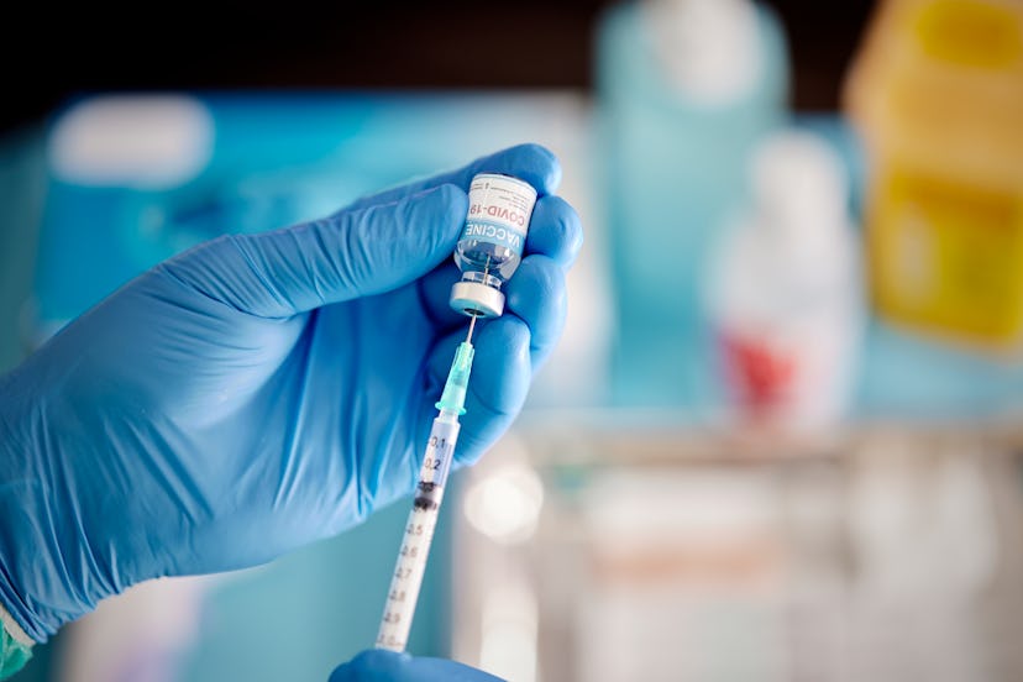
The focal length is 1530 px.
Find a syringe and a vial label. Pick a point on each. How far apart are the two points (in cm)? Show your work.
Syringe: at (426, 504), depth ~ 37.0 cm
Vial label: at (499, 210), depth ~ 36.2 cm
Difference in the image plane ~ 7.3 cm
Depth difference = 37.0 - 36.2 = 0.8 cm
Distance = sqrt(difference in the image plane**2 + depth difference**2) = sqrt(7.3**2 + 0.8**2) = 7.3 cm
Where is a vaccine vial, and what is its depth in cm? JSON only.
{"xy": [491, 242], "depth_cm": 36.3}
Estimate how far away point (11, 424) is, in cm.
36.7
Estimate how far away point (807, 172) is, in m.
0.484
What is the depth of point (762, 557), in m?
0.512
